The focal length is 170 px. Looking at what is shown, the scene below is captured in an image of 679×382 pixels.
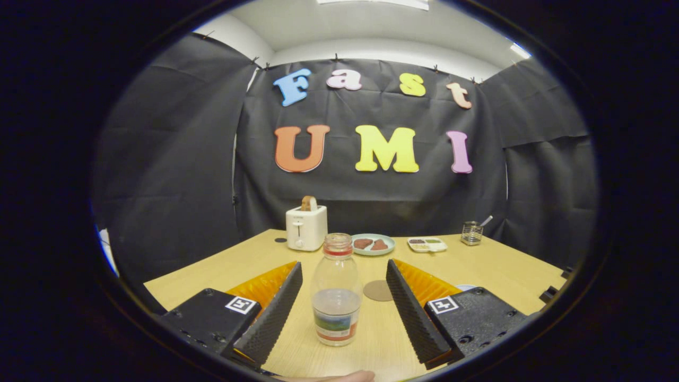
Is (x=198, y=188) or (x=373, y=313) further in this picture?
(x=198, y=188)

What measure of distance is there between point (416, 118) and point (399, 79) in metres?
0.394

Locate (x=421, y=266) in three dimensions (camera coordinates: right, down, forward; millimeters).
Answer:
(224, 230, 433)

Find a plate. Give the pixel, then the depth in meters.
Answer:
(373, 244), 0.603 meters

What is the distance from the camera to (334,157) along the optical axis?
88.3cm

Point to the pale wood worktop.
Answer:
(493, 265)

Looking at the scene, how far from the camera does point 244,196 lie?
902mm

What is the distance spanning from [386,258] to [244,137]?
1.038m

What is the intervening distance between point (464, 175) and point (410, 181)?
1.255 feet

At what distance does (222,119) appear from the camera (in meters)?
0.732

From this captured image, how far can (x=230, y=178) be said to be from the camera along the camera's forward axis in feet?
2.798

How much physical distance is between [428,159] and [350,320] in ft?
3.086

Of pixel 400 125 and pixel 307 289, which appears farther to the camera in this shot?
pixel 400 125

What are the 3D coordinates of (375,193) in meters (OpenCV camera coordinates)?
(0.158, -0.025, 0.863)

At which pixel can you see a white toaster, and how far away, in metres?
[306, 228], 0.570 metres

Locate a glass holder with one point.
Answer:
[472, 232]

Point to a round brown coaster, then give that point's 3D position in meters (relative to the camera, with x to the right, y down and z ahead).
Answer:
(378, 290), at (0.076, 0.236, 0.330)

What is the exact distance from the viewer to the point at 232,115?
0.796 m

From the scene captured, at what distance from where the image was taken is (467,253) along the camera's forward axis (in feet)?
1.577

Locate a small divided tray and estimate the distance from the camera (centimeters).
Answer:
[427,244], 59.4 centimeters

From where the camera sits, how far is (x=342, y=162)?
2.886ft

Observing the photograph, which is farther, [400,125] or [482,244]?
[400,125]

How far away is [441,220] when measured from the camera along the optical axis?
0.859 metres
